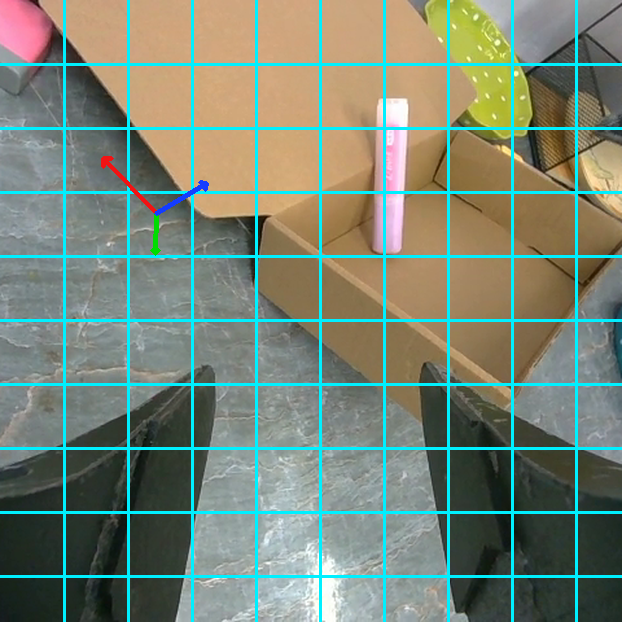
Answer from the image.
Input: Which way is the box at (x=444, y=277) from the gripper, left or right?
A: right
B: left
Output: A
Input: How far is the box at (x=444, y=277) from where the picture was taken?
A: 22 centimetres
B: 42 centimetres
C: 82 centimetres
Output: B
